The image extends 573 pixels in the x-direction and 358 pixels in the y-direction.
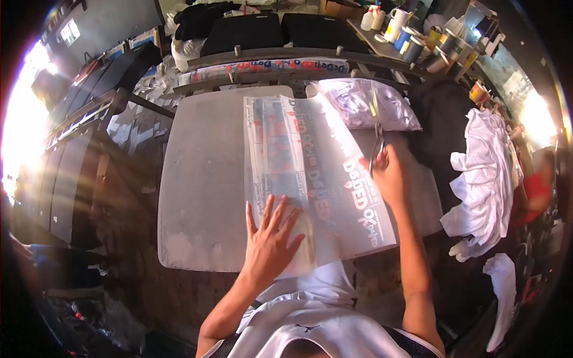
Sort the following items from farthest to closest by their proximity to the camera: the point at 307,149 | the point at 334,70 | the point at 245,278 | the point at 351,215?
the point at 334,70, the point at 307,149, the point at 351,215, the point at 245,278

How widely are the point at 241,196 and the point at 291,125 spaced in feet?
0.769

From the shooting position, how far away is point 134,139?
1.310 m

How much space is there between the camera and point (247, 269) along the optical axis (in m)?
0.316

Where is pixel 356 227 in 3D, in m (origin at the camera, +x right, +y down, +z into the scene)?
(0.163, 0.123, 0.405)

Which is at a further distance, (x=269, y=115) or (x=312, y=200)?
(x=269, y=115)

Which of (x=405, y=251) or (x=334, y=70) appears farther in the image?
(x=334, y=70)

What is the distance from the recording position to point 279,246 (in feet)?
1.114

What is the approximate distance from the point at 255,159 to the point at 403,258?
1.441 feet

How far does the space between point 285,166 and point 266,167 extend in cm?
4.9

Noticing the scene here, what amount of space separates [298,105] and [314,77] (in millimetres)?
180

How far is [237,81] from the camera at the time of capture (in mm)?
575

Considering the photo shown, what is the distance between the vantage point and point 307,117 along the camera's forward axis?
530mm

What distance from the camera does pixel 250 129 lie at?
0.493 m

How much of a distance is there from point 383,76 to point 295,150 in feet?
4.921

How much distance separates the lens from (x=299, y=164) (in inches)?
18.19

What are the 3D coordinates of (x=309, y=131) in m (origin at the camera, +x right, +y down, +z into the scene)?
(0.064, -0.124, 0.511)

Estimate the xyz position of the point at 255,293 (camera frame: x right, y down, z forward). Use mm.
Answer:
(-61, 228, 300)

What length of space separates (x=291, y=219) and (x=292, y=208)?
33mm

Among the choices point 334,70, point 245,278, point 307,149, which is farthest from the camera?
point 334,70

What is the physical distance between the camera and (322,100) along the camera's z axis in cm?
54.2

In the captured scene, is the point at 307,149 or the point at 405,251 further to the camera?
the point at 307,149

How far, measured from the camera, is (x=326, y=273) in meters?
0.502
